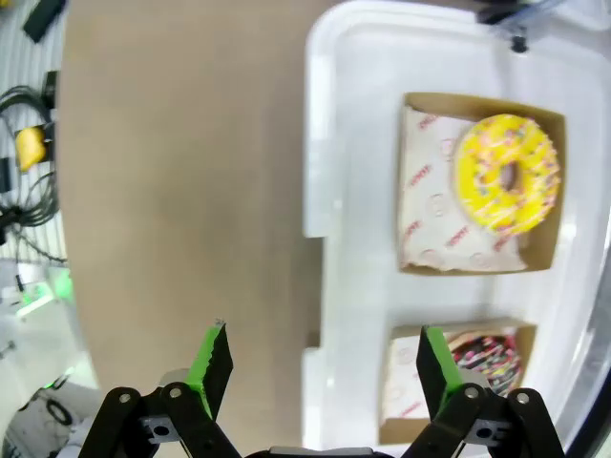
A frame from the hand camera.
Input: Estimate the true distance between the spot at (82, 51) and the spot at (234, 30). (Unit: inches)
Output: 6.3 inches
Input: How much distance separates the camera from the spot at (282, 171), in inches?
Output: 10.7 inches
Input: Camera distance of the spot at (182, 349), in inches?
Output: 12.6 inches
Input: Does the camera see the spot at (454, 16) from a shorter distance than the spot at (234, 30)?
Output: Yep
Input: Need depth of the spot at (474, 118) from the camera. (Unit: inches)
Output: 9.6 inches
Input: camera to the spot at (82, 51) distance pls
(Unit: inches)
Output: 9.9 inches
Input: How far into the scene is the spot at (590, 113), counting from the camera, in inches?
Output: 9.1 inches
